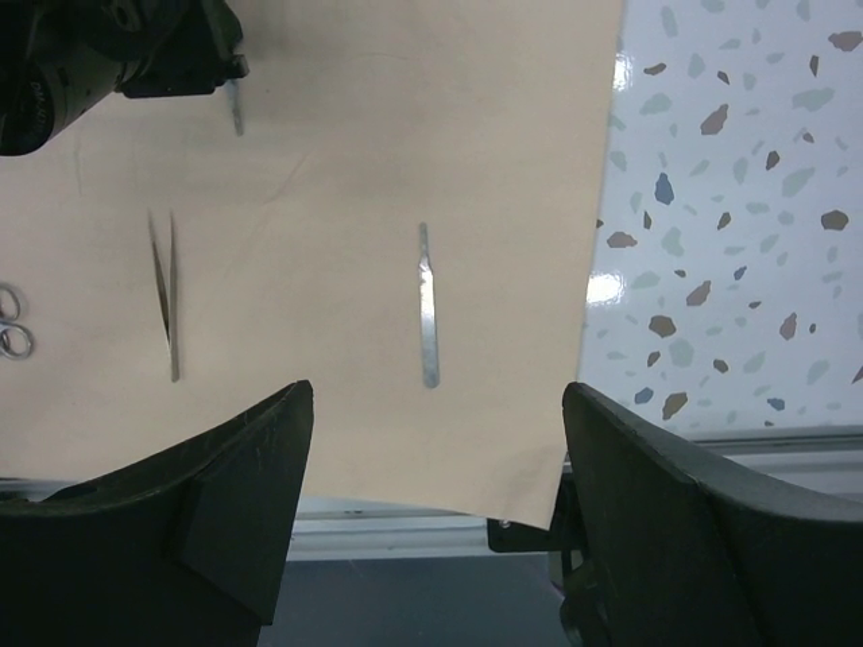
Measured left/right from the fingertips, the thin silver instrument at (426, 276) sits 1.0 centimeters left.
The fingertips would draw even with the thin silver instrument at (426, 276) after a forward move of 19.5 centimeters.
